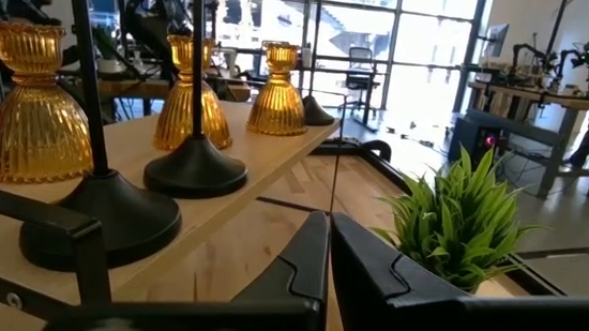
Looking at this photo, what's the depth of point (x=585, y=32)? It's about 339.9 cm away.
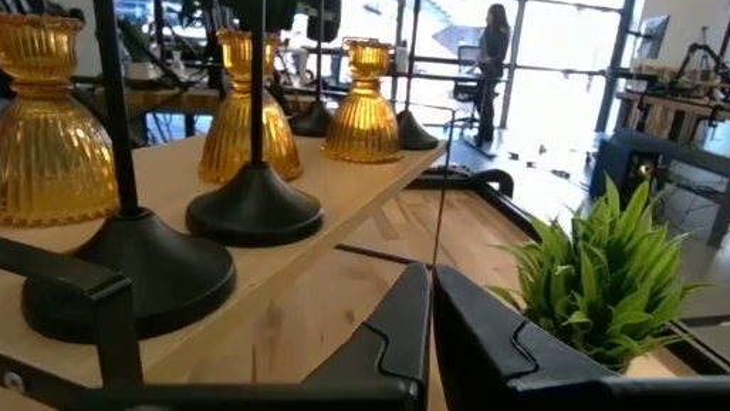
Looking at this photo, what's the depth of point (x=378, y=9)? It's about 465.2 cm away.
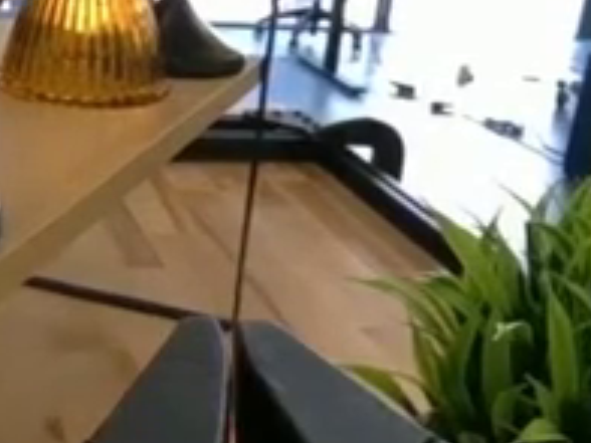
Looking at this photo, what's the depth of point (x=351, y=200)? It's about 75.8 cm away.
